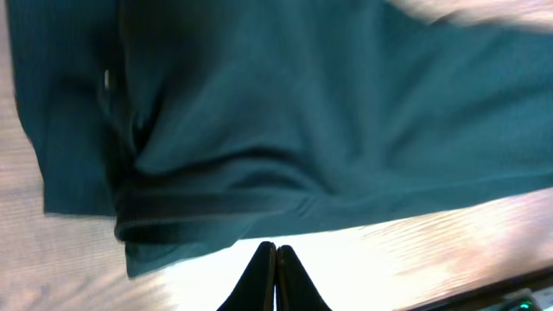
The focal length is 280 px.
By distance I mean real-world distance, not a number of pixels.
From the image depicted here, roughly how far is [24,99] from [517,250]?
0.546 meters

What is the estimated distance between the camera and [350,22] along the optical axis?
17.5cm

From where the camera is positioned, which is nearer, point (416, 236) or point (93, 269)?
point (93, 269)

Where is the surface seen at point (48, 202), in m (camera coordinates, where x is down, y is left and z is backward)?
(0.030, 0.148, -0.180)

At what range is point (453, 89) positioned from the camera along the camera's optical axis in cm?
22.3

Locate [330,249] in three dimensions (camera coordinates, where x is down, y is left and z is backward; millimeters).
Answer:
(93, -53, -280)

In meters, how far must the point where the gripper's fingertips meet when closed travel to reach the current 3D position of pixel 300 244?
0.178

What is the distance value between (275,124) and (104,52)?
109mm

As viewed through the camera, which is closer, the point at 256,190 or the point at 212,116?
the point at 212,116

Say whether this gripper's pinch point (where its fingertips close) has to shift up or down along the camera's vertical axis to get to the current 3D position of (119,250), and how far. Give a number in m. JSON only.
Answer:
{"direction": "down", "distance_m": 0.039}

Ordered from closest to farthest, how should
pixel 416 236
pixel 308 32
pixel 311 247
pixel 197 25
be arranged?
1. pixel 197 25
2. pixel 308 32
3. pixel 311 247
4. pixel 416 236

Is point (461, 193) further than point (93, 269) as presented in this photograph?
Yes

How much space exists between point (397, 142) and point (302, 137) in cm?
8.4

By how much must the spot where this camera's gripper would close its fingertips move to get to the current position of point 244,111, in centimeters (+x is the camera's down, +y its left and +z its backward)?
(-6.3, 2.1, -9.3)

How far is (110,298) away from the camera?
23.8 centimetres

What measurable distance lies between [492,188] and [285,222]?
231mm

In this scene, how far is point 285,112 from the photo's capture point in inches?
7.70

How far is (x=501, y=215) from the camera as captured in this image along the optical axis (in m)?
0.330

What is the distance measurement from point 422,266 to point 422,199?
0.118 meters

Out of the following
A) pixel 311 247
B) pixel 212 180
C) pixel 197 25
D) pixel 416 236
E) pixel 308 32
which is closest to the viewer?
pixel 197 25

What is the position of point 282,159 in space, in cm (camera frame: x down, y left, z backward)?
(0.3, -0.4, -21.3)

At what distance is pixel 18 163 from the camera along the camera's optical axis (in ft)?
0.541

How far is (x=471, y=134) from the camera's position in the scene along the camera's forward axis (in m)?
0.247

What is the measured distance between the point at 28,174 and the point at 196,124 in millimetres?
106

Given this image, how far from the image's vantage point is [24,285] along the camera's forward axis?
0.209m

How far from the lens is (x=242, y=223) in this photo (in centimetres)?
22.4

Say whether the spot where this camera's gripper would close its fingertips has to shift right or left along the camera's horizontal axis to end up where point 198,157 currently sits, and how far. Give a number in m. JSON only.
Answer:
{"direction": "left", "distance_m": 0.053}
